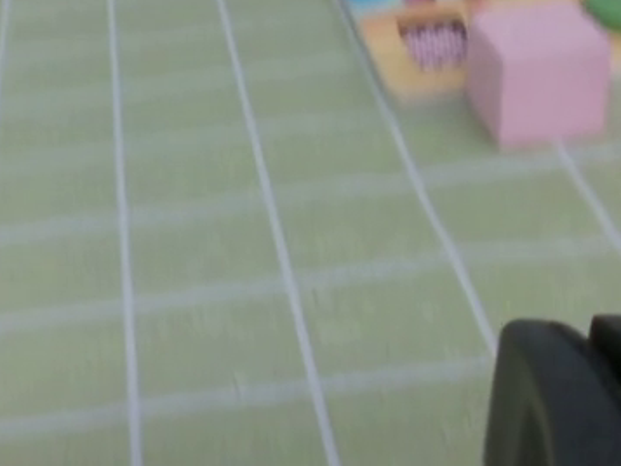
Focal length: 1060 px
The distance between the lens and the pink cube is 0.349 m.
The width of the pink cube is 0.048 m.
